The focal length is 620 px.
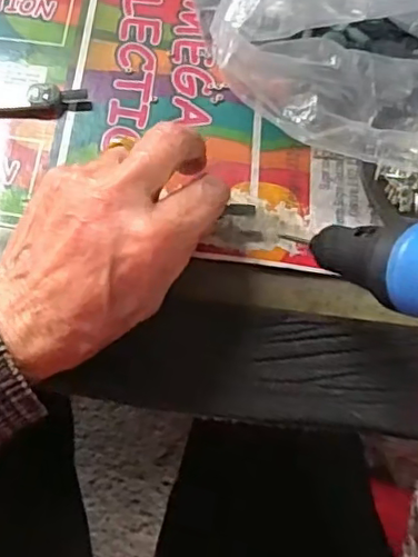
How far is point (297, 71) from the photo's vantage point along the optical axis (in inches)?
12.41

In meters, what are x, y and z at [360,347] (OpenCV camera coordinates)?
(0.067, 0.029, 0.310)

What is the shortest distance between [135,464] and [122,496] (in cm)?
4.6

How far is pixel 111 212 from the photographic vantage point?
23.5 cm

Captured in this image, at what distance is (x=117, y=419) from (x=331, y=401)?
682 millimetres

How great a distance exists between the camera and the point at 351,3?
30.8 centimetres

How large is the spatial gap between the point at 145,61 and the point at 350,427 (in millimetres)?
220

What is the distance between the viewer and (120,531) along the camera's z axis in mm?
889

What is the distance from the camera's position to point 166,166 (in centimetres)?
25.6

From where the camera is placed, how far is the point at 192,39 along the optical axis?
35.8 cm

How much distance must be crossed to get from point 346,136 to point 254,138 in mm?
53

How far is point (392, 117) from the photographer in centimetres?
33.8

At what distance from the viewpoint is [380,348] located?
30.9 centimetres

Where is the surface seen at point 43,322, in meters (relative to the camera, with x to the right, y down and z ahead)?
(-0.068, 0.017, 0.249)

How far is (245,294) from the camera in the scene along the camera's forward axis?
320 millimetres

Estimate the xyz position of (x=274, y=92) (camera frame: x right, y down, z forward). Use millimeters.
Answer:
(33, -98, 321)

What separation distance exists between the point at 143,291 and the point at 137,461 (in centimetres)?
73.1
